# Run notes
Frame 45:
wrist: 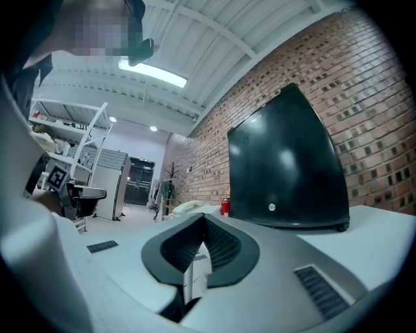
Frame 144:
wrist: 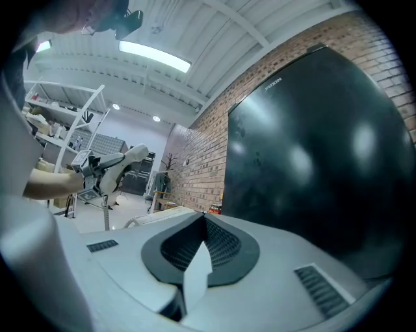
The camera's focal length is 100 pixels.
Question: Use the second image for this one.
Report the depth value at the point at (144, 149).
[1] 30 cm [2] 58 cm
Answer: [1]

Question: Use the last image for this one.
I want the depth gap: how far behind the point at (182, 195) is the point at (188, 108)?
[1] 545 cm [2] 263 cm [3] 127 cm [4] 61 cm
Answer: [4]

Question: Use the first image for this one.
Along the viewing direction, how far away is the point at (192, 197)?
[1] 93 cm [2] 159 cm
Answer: [2]

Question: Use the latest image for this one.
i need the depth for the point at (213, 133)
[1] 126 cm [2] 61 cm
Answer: [1]

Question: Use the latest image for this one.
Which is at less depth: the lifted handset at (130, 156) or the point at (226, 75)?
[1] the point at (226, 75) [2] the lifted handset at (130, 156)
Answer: [2]

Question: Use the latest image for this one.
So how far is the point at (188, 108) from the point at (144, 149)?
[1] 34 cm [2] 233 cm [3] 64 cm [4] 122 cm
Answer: [2]

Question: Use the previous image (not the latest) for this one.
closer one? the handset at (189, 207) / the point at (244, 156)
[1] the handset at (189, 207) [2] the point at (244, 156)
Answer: [2]

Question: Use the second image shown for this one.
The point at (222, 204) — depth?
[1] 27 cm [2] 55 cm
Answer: [1]

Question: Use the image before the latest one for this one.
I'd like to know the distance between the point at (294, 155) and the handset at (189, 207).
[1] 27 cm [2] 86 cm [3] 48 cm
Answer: [3]

